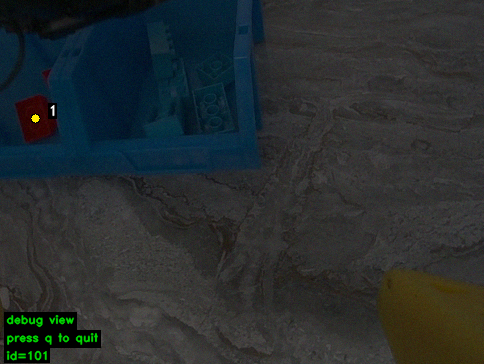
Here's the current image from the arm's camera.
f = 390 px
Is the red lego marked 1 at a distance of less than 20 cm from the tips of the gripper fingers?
No

